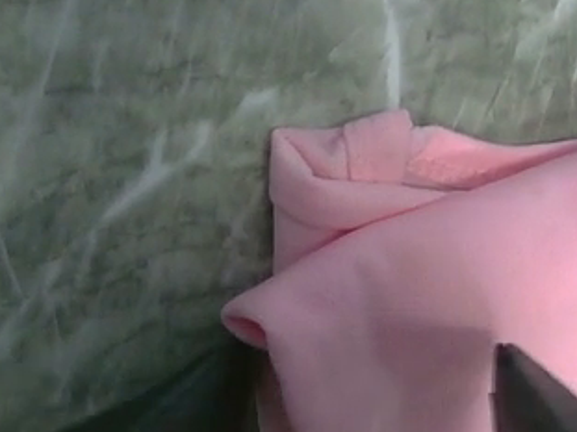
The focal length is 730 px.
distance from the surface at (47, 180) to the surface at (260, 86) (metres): 0.044
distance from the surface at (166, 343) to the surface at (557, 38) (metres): 0.125
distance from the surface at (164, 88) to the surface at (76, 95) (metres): 0.015
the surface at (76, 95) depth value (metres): 0.132
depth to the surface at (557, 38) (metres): 0.187
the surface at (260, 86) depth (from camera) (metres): 0.148
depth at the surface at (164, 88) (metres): 0.139
